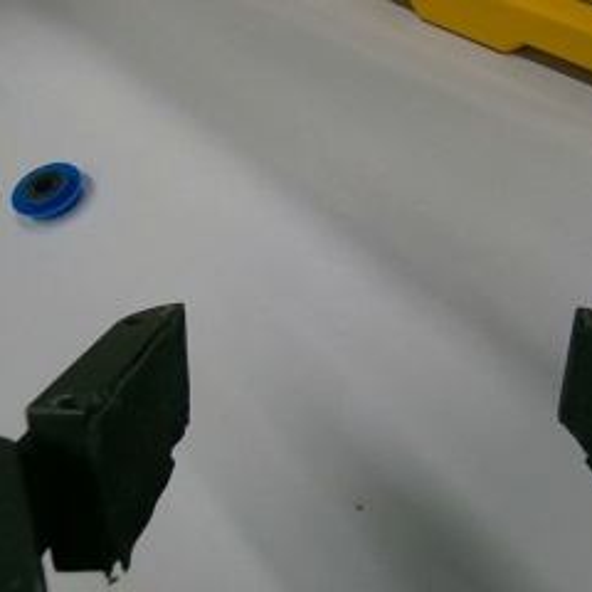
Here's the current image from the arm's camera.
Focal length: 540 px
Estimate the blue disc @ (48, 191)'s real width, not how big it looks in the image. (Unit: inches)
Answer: about 1.1 inches
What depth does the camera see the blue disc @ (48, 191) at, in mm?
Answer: about 220 millimeters
